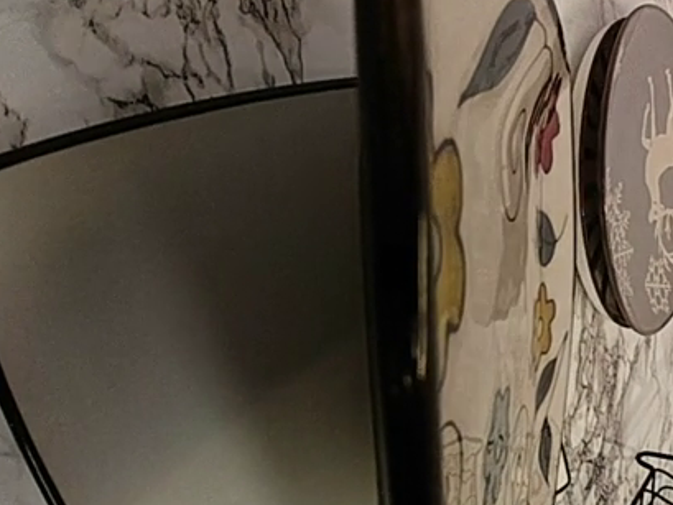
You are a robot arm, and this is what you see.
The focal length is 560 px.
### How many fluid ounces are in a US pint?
16 fluid ounces

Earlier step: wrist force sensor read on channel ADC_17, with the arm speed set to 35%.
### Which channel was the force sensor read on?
The force sensor was read on channel ADC_17.

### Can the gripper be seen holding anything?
No, no grip is visible

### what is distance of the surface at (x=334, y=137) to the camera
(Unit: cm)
17.0

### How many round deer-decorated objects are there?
One

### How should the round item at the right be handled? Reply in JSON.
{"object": "round item at the right", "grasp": "by the rim", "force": "gentle", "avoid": "scraping the printed top"}

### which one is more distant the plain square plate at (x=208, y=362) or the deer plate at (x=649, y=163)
deer plate

